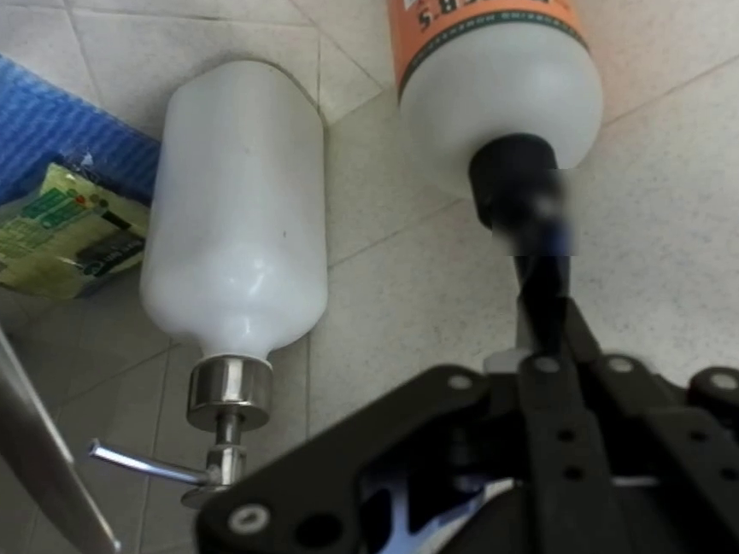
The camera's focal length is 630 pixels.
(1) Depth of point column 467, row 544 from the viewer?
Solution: 3.3 inches
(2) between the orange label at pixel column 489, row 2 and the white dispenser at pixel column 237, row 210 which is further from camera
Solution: the white dispenser
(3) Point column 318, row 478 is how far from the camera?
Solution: 3.7 inches
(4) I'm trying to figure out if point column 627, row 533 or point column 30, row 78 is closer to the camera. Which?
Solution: point column 627, row 533
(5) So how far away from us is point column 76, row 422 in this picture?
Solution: 15.8 inches
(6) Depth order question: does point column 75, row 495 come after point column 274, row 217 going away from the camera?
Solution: no
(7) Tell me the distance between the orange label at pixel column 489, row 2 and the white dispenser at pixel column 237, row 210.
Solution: 5.0 inches
